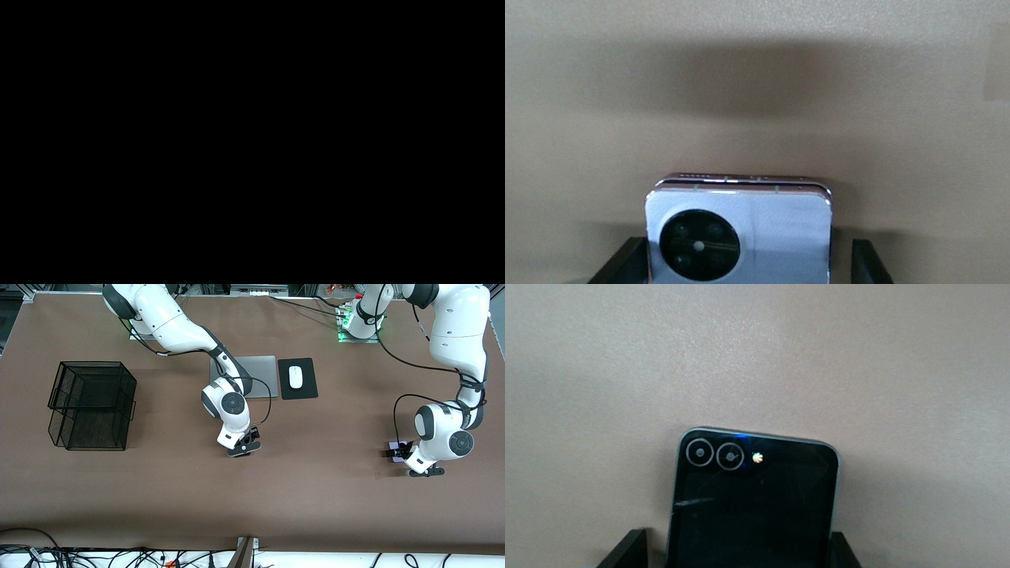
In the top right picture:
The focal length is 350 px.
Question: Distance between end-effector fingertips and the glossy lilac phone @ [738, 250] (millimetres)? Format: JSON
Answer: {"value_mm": 25}

